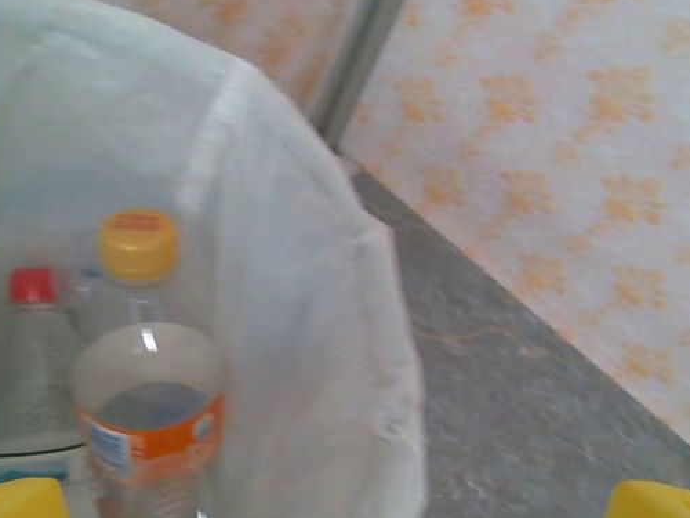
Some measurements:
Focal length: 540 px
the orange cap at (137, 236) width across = 1 inch
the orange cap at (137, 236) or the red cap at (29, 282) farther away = the red cap
